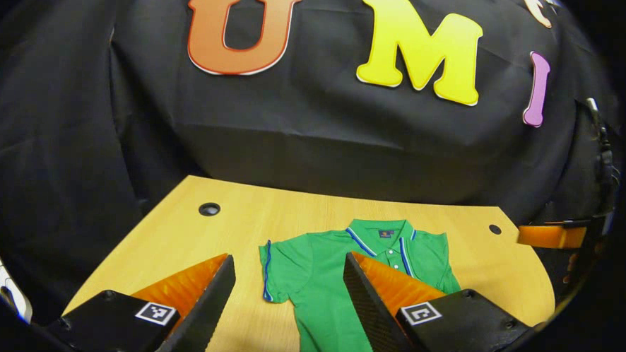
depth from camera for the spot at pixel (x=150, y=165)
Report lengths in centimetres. About 56.6cm
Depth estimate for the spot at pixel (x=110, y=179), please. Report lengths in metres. About 0.476m
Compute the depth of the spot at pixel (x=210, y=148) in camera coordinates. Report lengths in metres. About 0.551m
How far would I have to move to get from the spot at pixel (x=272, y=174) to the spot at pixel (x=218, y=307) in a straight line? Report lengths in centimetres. About 50.5cm
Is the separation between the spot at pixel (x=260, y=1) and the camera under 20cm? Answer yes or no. No
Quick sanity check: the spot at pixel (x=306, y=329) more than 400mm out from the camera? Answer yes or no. No
